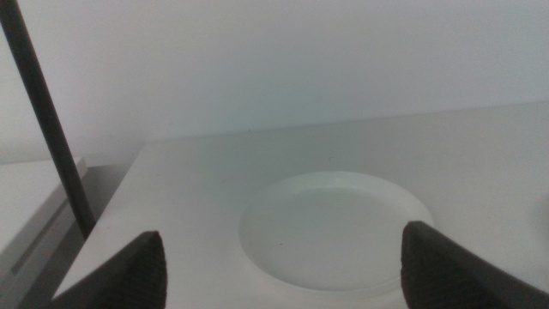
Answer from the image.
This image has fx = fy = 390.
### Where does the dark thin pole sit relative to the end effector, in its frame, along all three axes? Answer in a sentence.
Expressed in the hand's own frame, the displacement to the dark thin pole is 241 millimetres to the left, 48 millimetres up and 277 millimetres forward.

